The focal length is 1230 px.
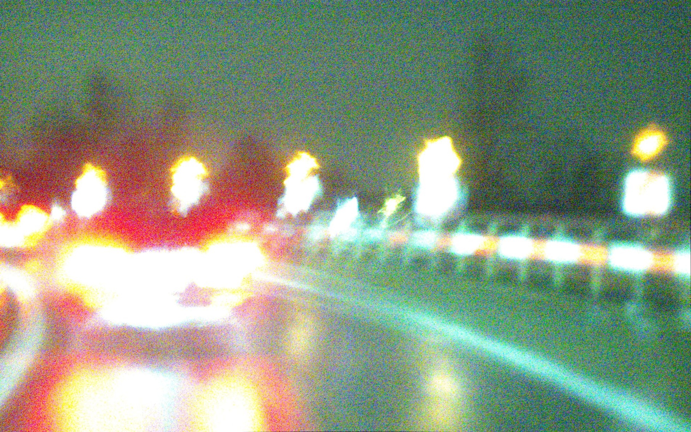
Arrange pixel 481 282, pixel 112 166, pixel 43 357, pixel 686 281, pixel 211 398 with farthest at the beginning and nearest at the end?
1. pixel 112 166
2. pixel 481 282
3. pixel 686 281
4. pixel 43 357
5. pixel 211 398

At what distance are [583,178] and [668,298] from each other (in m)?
2.37

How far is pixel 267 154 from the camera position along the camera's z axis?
3944 centimetres

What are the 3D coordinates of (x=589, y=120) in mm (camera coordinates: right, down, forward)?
(3398, -1255, 17007)

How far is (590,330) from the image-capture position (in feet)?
54.5

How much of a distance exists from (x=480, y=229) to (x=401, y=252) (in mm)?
1759

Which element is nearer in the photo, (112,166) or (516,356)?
(516,356)

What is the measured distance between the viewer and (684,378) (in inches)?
462

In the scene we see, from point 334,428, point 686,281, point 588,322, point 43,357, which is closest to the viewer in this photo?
point 334,428

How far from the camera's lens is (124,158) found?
4600 centimetres

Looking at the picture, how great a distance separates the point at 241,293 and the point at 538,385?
9.13 feet

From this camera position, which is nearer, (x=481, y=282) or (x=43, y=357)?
(x=43, y=357)

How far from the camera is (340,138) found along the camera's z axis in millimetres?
31872

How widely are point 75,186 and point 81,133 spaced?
1.95 meters

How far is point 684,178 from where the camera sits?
55.2ft

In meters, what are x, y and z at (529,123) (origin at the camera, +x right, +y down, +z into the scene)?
(3.69, -1.73, 24.44)

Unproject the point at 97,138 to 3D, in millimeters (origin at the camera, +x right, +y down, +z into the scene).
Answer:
(-9115, -2708, 45729)

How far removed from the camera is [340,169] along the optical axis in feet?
105

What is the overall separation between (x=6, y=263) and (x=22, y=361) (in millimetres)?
17646

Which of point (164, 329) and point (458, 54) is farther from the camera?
point (458, 54)

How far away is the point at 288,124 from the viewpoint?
1256 inches

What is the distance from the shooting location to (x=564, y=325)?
16802 millimetres

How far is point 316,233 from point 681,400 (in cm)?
2200
